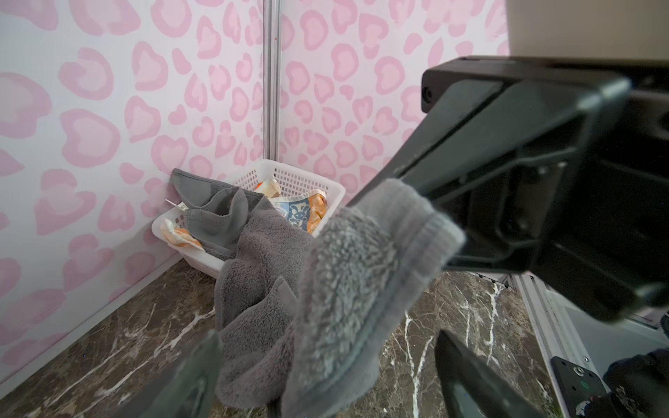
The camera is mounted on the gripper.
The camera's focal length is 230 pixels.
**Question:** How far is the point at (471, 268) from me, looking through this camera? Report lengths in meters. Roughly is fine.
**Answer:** 0.09 meters

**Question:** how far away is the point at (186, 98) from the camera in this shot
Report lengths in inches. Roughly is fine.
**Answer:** 17 inches

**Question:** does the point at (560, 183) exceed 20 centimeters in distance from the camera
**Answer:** no

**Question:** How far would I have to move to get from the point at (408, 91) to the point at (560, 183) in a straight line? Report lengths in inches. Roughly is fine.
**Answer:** 21 inches

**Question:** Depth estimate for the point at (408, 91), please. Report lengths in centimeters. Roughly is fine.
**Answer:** 53 centimeters

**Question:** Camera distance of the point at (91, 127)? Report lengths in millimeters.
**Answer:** 320 millimeters

